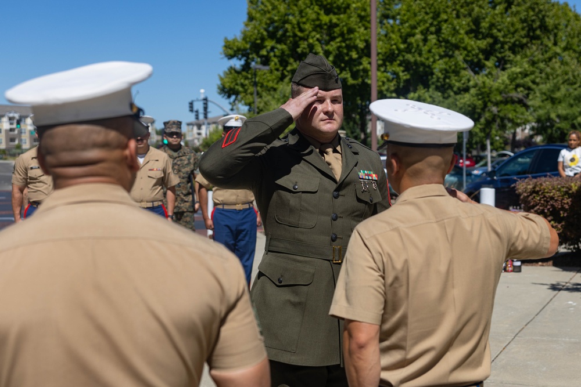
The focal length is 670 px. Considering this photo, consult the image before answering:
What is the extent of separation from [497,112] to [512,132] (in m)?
4.94

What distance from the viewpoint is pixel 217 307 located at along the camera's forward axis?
1.51 m

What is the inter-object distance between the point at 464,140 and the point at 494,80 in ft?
72.2

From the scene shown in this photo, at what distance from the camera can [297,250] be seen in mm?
3254

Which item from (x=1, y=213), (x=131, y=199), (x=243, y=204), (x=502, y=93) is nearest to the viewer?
(x=131, y=199)

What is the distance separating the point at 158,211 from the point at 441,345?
564 centimetres

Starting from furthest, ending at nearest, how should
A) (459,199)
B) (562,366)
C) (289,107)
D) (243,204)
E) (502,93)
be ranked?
(502,93)
(243,204)
(562,366)
(289,107)
(459,199)

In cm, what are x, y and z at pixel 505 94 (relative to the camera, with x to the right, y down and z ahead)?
(1177, -542, 3659)

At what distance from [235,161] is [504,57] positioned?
39.9 meters

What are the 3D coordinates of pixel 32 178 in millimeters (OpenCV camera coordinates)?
(-2890, -163, 7484)

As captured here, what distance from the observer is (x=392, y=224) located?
2.22 meters

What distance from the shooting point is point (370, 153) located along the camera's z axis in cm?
372

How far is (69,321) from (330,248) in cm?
195

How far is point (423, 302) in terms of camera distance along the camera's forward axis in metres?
2.20

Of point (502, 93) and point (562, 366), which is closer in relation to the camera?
point (562, 366)

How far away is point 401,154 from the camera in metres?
2.38

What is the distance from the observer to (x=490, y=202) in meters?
9.38

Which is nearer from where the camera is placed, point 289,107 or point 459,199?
point 459,199

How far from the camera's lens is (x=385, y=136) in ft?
8.09

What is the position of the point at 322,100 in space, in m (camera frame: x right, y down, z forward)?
(0.17, -0.48, 3.45)

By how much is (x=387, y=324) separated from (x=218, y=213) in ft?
18.5

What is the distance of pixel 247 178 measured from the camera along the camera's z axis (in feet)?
11.2

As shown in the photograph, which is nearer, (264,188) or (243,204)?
(264,188)
